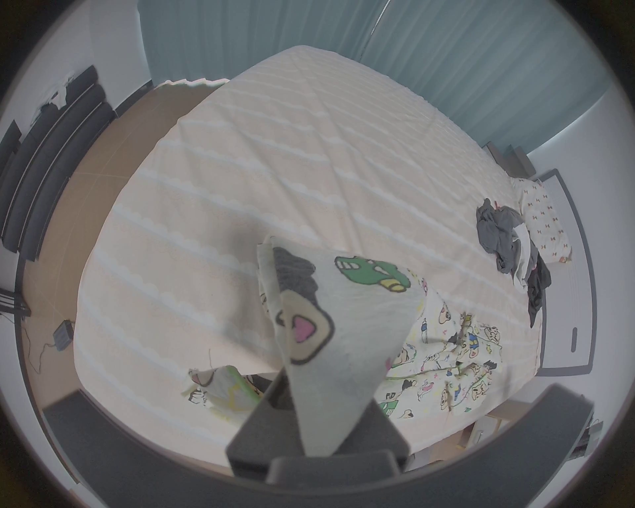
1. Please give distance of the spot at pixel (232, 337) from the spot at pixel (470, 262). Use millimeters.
523 mm.
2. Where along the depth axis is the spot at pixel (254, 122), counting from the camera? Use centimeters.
27.9 cm.
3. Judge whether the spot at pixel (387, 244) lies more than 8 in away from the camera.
Yes.
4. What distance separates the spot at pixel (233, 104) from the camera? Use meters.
0.284 m.
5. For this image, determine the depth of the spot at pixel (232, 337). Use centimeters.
18.2 cm.
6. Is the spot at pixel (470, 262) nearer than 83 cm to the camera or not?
Yes.
